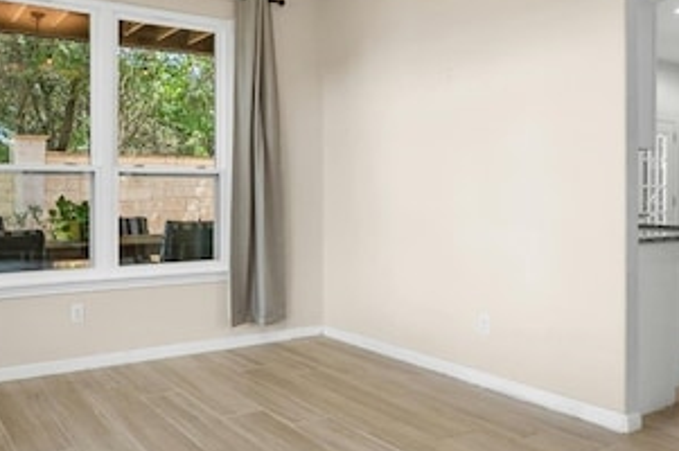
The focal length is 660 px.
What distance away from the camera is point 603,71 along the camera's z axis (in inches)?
134

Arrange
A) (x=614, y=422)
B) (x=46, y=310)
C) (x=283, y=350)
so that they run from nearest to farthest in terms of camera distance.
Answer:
1. (x=614, y=422)
2. (x=46, y=310)
3. (x=283, y=350)

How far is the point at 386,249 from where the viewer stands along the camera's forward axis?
4844 mm

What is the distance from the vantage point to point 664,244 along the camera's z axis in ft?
12.5

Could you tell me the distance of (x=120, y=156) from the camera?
440cm

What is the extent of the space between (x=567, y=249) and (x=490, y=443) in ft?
3.64

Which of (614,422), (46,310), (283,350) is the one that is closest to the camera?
(614,422)

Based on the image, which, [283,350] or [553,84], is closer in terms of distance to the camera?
[553,84]

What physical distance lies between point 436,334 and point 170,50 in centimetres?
273

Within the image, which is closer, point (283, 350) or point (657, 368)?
point (657, 368)

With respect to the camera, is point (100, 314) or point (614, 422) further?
point (100, 314)

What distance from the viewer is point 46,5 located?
4047 mm

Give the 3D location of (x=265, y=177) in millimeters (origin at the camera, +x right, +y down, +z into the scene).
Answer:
(-570, -369, 4837)

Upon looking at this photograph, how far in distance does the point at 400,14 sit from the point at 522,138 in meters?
1.40

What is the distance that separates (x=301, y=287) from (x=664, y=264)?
257 centimetres

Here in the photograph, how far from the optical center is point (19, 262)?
4.03 m

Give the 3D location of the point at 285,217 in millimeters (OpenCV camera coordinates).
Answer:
(-443, -71, 5121)

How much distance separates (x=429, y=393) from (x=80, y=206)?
2.54 meters

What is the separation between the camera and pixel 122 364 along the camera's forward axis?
14.3ft

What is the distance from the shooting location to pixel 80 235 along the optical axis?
14.1 feet

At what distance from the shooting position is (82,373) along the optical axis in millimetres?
4134

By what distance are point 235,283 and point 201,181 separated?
31.5 inches

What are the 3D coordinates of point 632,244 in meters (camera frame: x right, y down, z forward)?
(1.42, 0.08, 3.39)
